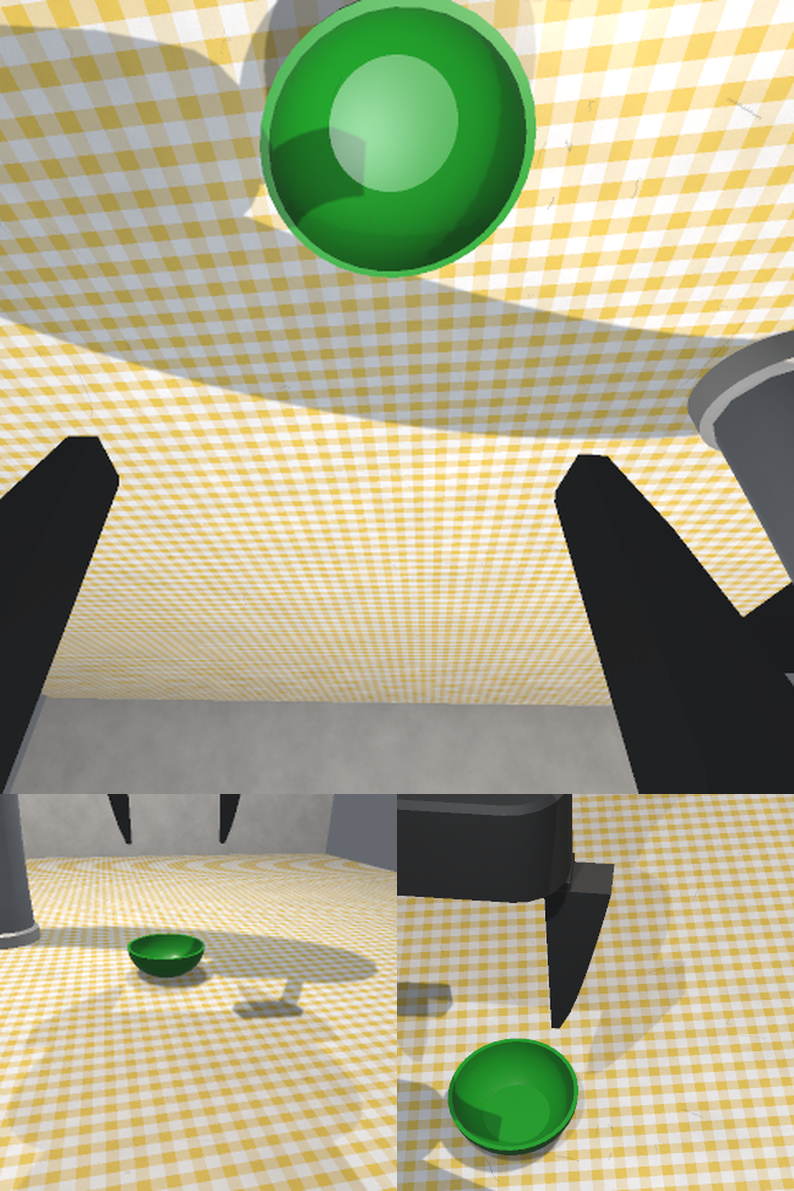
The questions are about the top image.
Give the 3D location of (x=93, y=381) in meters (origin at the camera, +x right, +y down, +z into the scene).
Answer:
(-0.186, -0.010, 0.290)

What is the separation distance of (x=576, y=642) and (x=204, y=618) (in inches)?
19.09

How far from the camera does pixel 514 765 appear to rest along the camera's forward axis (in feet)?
2.994

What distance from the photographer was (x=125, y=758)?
0.916 metres

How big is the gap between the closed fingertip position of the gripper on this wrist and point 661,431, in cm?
29.8

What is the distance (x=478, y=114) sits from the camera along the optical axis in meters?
0.184

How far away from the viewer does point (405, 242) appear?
0.685ft

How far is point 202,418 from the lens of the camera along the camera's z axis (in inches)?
12.54

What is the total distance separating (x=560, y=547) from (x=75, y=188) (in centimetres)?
44.9

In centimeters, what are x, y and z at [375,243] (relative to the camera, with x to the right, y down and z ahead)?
(-0.9, -6.4, 20.8)

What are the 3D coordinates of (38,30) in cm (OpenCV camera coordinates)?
(-12.4, -12.7, 16.1)

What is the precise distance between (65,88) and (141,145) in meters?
0.030

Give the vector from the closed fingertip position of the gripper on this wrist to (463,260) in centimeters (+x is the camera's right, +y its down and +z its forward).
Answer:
(4.3, -7.9, 13.3)

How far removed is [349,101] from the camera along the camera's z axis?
18.2cm

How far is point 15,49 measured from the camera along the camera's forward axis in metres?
0.164

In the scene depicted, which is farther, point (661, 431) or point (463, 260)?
point (661, 431)

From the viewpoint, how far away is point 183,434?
331mm

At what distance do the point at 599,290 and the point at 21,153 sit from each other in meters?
0.264

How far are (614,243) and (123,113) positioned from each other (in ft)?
0.699

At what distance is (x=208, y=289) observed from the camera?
24.4 centimetres

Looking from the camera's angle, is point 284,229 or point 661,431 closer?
point 284,229

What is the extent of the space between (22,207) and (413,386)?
0.215m

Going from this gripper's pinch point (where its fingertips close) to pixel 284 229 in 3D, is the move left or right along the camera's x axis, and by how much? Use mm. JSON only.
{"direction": "left", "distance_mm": 38}
